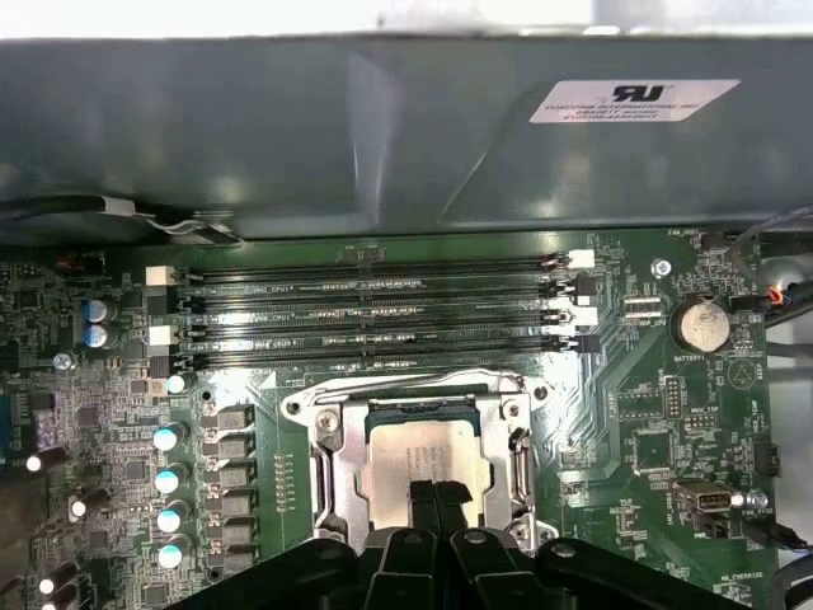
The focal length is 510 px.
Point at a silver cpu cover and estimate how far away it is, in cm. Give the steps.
Position in the image: (455, 426)
Edges: (311, 471), (533, 458)
Size in pixels = sqrt((533 - 311)^2 + (471 - 458)^2) = 222 px
True size ≈ 8.3 cm
Depth = focal length * true size / size in pixels = 510 * 8.3 / 222 = 19.1 cm
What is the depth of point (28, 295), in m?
0.182
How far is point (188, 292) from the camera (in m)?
0.178
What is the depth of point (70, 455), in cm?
18.2
